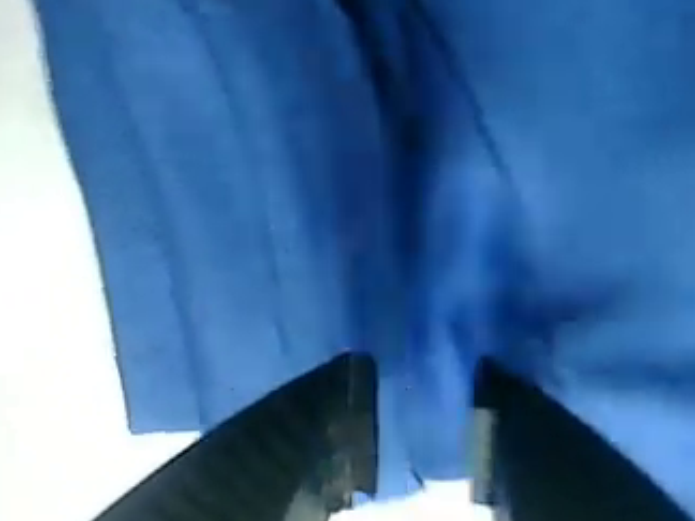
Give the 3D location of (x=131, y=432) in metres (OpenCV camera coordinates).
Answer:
(-0.037, 0.030, 0.171)

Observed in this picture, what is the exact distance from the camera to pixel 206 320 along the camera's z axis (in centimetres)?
14.7

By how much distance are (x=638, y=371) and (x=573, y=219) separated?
0.079 feet

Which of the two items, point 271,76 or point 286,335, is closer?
point 271,76

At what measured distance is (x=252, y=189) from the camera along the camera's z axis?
129 millimetres

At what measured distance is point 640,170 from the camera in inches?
4.33

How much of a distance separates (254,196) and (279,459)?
0.036 m

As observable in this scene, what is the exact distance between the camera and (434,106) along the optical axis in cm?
11.3

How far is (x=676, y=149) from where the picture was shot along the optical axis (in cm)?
10.7

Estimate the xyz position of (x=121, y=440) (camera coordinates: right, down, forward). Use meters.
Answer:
(-0.040, 0.032, 0.176)

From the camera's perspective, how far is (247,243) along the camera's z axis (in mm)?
135

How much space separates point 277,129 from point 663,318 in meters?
0.054

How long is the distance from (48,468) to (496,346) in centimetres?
9.8

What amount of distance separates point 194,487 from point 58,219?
0.059 m

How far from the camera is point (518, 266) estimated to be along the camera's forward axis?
123 mm

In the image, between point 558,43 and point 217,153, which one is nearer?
point 558,43

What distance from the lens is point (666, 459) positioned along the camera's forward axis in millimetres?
132

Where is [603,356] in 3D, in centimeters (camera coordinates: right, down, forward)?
(3.4, 1.3, 12.6)

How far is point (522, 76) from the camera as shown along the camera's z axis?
0.108m

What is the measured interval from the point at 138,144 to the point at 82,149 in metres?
0.011

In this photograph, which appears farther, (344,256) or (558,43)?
(344,256)
